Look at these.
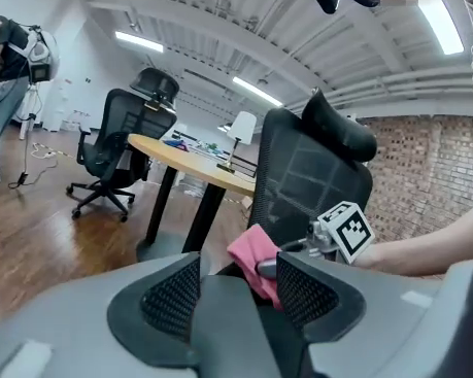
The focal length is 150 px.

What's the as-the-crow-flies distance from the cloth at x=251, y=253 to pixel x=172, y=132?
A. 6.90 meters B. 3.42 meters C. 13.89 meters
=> B
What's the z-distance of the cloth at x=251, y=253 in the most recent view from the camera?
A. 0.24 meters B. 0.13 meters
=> A
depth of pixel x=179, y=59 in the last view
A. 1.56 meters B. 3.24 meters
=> B
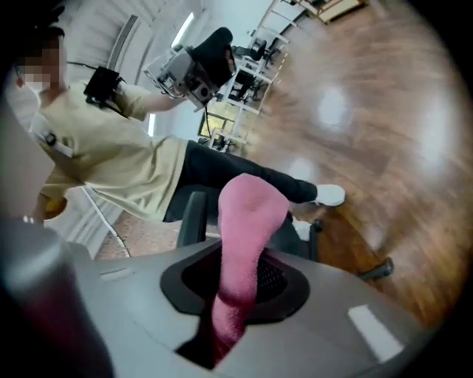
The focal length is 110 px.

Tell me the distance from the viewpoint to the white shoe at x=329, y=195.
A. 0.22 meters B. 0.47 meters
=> B
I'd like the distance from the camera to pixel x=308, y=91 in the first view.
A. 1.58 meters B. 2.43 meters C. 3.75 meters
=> B
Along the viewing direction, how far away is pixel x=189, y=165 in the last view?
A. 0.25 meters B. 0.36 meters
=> B
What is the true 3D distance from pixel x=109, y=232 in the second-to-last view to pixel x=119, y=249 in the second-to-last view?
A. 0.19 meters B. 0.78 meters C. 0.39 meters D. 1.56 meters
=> A
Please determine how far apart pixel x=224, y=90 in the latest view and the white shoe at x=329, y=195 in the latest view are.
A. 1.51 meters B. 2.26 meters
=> B
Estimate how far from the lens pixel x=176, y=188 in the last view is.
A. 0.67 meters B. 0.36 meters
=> B
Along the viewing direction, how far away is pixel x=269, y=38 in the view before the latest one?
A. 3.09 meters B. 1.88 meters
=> B
